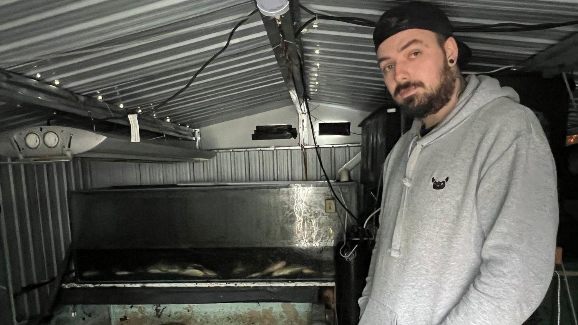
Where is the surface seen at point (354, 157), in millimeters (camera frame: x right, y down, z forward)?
(770, -56, 3299)

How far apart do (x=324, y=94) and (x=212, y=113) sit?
4.16 feet

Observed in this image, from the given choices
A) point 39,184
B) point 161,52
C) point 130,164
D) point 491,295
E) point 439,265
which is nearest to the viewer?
point 491,295

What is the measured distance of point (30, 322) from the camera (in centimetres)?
227

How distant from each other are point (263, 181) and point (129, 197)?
1.63 m

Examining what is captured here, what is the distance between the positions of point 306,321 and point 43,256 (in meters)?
2.35

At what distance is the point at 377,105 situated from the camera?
3104 mm

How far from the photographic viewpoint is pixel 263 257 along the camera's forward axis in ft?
7.44

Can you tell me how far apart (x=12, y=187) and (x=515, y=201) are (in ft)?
10.3

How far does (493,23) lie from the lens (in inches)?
46.3

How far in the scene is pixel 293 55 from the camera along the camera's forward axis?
1646mm

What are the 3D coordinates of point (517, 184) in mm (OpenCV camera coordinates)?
(597, 59, 733)

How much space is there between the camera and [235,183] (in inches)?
111

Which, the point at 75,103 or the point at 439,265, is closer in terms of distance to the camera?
the point at 439,265

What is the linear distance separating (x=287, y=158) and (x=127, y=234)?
79.4 inches

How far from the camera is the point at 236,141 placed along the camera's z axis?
149 inches

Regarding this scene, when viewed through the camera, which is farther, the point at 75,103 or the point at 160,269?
the point at 160,269

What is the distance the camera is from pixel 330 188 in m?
2.19

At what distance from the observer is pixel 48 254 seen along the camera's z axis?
252cm

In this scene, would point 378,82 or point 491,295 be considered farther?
point 378,82

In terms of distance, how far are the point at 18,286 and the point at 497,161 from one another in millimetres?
3272

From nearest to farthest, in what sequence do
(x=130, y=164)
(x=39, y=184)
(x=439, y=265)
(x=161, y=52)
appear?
(x=439, y=265), (x=161, y=52), (x=39, y=184), (x=130, y=164)

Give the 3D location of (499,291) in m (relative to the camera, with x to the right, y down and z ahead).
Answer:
(0.54, 0.33, 0.72)
